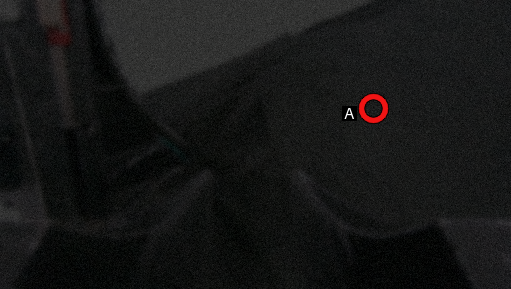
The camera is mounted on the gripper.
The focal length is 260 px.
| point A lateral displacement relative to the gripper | 8.3cm right. |
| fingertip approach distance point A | 5.0cm. |
